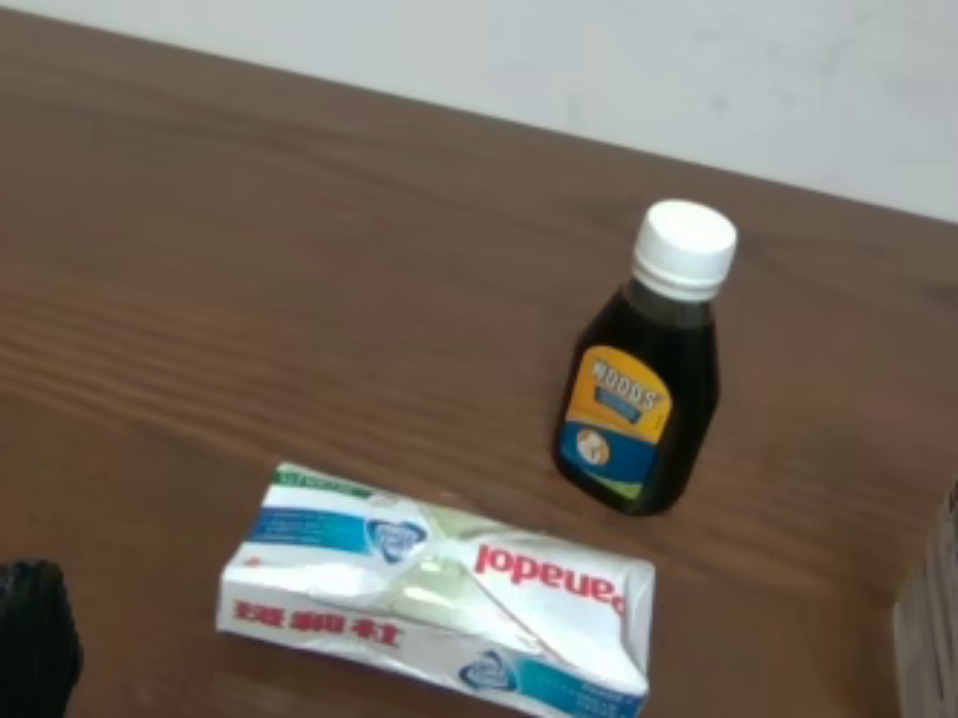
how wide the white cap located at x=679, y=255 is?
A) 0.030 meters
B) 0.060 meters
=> A) 0.030 meters
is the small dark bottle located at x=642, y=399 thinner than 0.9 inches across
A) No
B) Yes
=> A) No
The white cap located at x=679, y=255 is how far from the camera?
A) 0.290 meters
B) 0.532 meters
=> A) 0.290 meters
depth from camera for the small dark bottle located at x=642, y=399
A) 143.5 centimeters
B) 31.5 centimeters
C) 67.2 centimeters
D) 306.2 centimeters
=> B) 31.5 centimeters
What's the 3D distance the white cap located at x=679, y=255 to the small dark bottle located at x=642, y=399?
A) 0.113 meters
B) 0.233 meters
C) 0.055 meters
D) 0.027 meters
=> C) 0.055 meters
